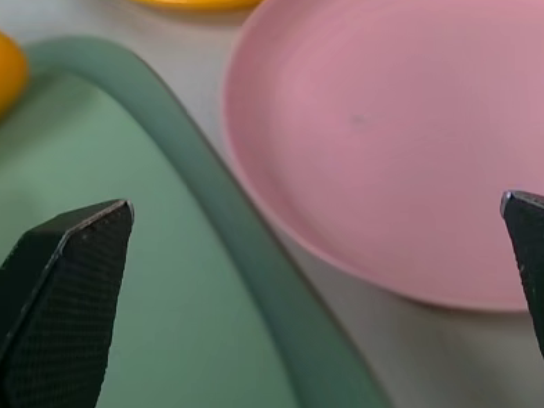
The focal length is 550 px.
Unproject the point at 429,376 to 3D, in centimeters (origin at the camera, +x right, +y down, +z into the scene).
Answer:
(4.9, 5.3, 17.1)

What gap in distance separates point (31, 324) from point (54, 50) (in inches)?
9.91

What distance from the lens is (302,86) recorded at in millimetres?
239

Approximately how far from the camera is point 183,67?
263 mm

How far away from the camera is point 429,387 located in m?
0.170

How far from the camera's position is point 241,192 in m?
0.216

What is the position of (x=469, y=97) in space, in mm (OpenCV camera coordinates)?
(82, -44, 225)

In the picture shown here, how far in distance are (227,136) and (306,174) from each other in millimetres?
34

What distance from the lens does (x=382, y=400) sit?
0.169 metres

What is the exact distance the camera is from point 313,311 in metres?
0.186

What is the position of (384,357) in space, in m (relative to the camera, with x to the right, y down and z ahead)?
(0.036, 0.049, 0.176)

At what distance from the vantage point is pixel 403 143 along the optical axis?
8.55 inches

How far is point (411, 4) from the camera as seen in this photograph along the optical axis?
258 mm

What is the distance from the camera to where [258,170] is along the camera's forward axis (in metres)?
0.205

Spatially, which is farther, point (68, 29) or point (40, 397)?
point (68, 29)

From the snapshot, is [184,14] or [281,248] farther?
[184,14]

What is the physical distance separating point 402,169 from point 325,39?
8.0 centimetres

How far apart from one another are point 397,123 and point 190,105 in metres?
0.093

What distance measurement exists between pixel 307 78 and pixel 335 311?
0.108 metres

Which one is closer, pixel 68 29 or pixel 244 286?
pixel 244 286

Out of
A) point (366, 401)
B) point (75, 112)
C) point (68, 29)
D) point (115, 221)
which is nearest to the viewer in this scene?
point (115, 221)

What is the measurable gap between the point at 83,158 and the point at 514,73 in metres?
0.187

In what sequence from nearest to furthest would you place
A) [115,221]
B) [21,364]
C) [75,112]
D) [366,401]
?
[21,364] → [115,221] → [366,401] → [75,112]
